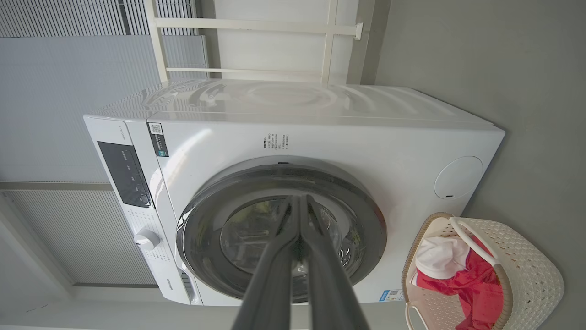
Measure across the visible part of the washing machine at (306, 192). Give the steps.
True size: about 74.6 cm
Edge pixels: (116, 192), (472, 192)
Size in the image = 472 - 116 = 356 px
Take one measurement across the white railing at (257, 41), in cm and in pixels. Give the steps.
True size: about 72.2 cm
Edge pixels: (152, 41), (332, 41)
Size in the image = 332 - 152 = 180 px
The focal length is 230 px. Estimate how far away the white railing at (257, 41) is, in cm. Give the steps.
Distance = focal length * true size / size in the image = 230 * 72.2 / 180 = 92.3 cm
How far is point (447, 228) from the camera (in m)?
0.44
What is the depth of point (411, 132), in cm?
37.7
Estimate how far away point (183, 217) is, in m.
0.43
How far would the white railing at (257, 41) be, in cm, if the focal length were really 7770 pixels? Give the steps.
Distance = focal length * true size / size in the image = 7770 * 72.2 / 180 = 3116.6 cm
